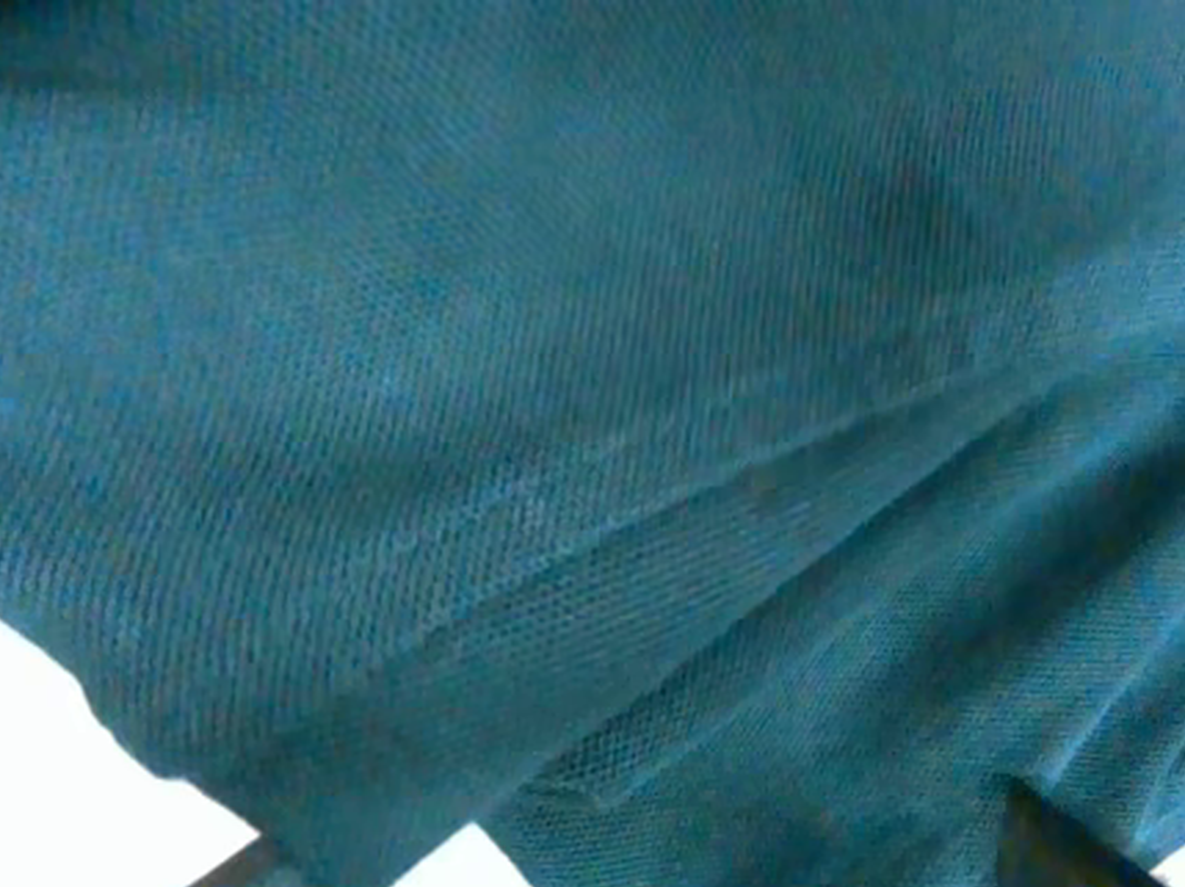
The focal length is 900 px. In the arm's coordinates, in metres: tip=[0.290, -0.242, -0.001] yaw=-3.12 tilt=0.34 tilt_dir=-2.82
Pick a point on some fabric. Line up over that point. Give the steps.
Fabric: pixel (653, 429)
Going straight down, the gripper lands at: (659, 773)
Gap right in the picture ≈ -0.001 m
Gap up in the picture ≈ 0.042 m
Picture right, in the arm's axes = (cos(yaw), sin(yaw)) = (cos(-3.12), sin(-3.12)) = (-1.000, -0.022)
Picture up, in the arm's axes = (-sin(yaw), cos(yaw)) = (0.022, -1.000)
Move = gap right × picture right + gap up × picture up = -0.001 × (-1.000, -0.022) + 0.042 × (0.022, -1.000) = (0.002, -0.042) m
New position = tip + move = (0.290, -0.242) + (0.002, -0.042) = (0.292, -0.284) m
Distance to move = √(0.002² + (-0.042)²) = 0.042 m
Lined up before moving (within 0.02 m)? 0.042 ≥ 0.02, so no
